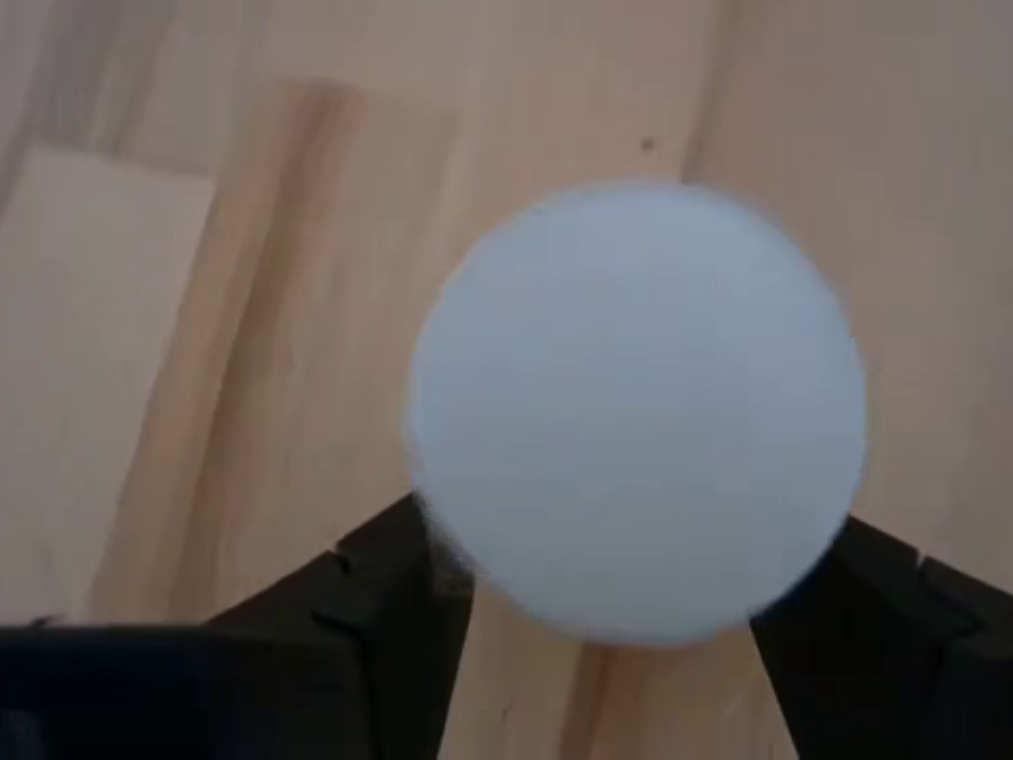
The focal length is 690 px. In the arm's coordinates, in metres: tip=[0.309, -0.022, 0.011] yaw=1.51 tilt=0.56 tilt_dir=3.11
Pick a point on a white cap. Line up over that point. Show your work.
White cap: pixel (638, 410)
Going straight down, the gripper lands at: (615, 506)
Error right in the image ~ 0.001 m
Error up in the image ~ 0.008 m
Image right, in the arm's axes = (cos(yaw), sin(yaw)) = (cos(1.51), sin(1.51)) = (0.061, 0.998)
Image up, in the arm's axes = (-sin(yaw), cos(yaw)) = (-0.998, 0.061)
Move = error right * image right + error up * image up = 0.001 * (0.061, 0.998) + 0.008 * (-0.998, 0.061) = (-0.008, 0.001) m
Target = tip + move = (0.309, -0.022) + (-0.008, 0.001) = (0.301, -0.021) m
Length of the move = sqrt((-0.008)**2 + 0.001**2) = 0.008 m
Lined up before moving (within 0.02 m)? 0.008 < 0.02, so yes
